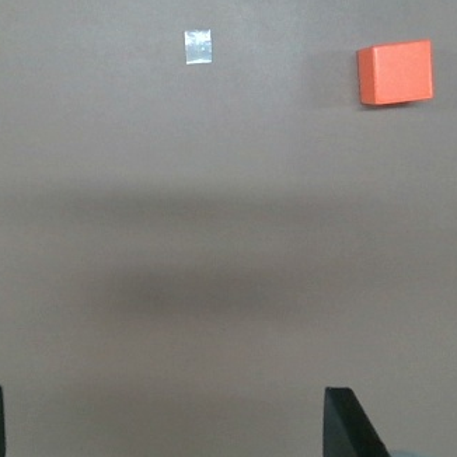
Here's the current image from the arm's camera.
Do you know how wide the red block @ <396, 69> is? The width across the red block @ <396, 69> works out to 5.8 cm.
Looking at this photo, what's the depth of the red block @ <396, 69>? The distance between the lens and the red block @ <396, 69> is 45.4 cm.
